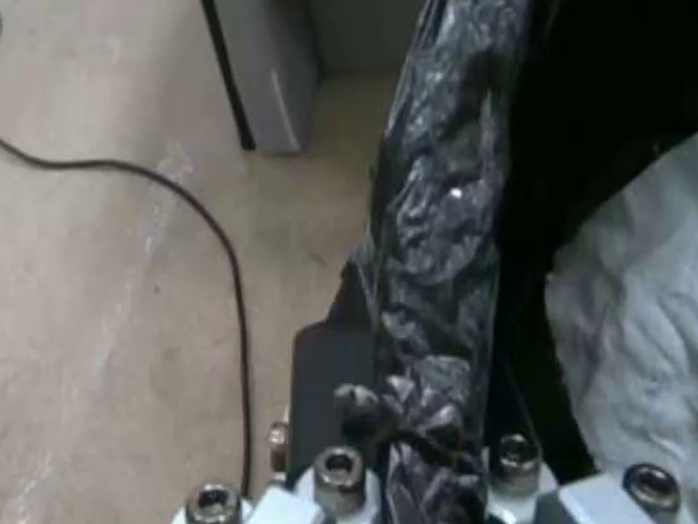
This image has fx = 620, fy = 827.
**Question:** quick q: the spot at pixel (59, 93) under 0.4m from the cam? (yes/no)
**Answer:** No

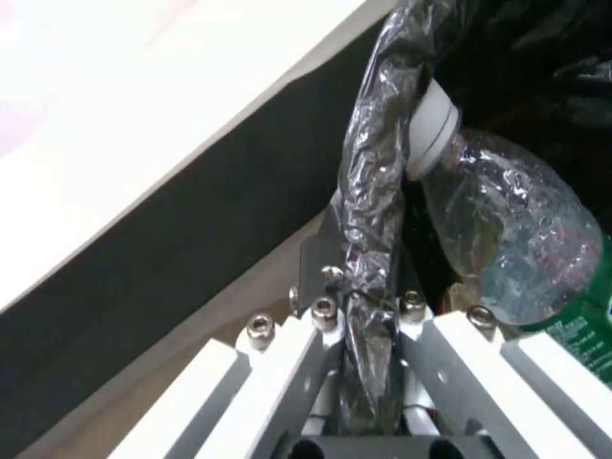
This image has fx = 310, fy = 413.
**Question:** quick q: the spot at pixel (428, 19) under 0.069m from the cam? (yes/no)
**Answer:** No

